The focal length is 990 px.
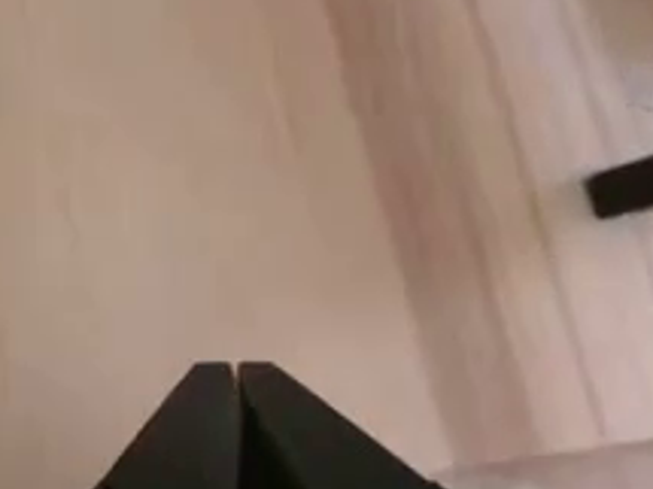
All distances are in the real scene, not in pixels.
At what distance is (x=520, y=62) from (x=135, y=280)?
0.130 metres

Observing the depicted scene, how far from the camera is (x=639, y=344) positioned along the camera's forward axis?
9.79 inches

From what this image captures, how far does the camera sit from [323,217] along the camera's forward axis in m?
0.185

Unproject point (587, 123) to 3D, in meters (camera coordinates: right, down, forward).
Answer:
(0.063, -0.030, 0.260)

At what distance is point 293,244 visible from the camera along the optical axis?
17.7 centimetres

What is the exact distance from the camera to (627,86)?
0.279m

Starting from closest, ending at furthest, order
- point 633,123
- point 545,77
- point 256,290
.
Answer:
point 256,290
point 545,77
point 633,123

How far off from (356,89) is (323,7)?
0.059ft

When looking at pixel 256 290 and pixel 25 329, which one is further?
pixel 256 290

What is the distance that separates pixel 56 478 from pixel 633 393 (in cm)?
15.1

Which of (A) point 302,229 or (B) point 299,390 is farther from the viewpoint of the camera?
(A) point 302,229

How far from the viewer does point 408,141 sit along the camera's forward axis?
208 millimetres

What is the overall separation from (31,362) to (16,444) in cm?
1.2

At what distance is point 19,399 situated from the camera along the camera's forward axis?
133 mm

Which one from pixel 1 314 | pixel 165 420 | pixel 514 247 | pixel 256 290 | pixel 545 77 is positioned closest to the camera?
pixel 165 420

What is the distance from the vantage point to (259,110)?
7.11 inches

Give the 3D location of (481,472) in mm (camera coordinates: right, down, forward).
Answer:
(29, 44, 197)

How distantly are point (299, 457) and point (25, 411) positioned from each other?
0.211 ft

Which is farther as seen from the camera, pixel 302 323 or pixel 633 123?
pixel 633 123

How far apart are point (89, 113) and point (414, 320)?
0.077 m

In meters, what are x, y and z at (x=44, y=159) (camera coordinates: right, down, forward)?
(-0.043, -0.013, 0.145)

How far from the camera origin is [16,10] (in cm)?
14.9

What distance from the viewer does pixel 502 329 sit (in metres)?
0.213
